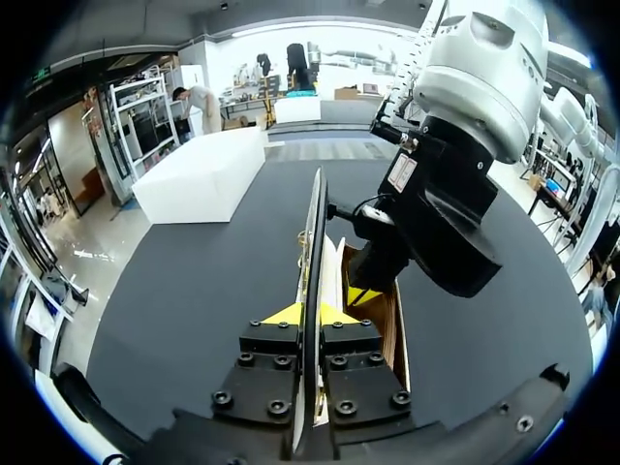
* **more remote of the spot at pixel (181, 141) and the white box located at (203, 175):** spot at pixel (181, 141)
